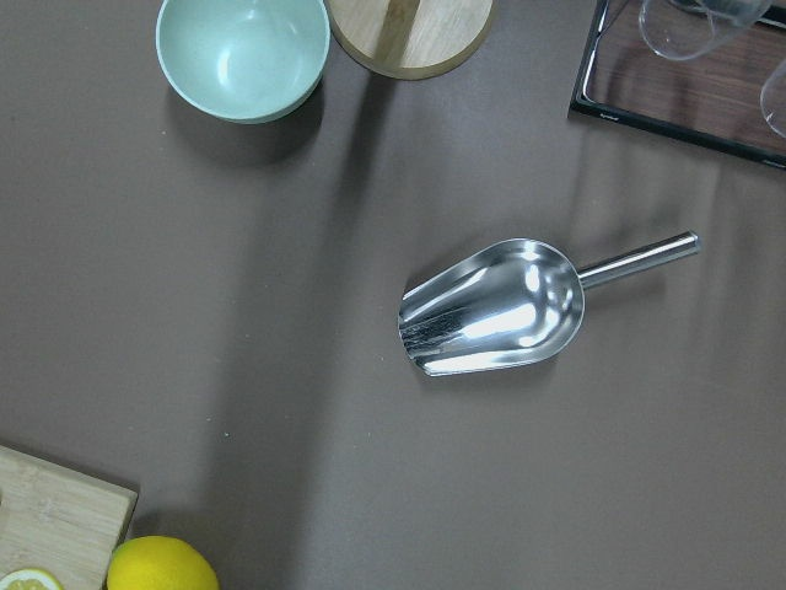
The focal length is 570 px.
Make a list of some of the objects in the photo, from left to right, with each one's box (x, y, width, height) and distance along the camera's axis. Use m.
wooden cutting board: [0, 446, 136, 144]; 0.449 m
yellow lemon: [107, 536, 112, 54]; 0.415 m
light green bowl: [156, 0, 174, 123]; 0.484 m
round wooden board: [325, 0, 169, 80]; 0.486 m
metal scoop: [398, 232, 302, 144]; 0.457 m
black tray: [570, 0, 216, 170]; 0.490 m

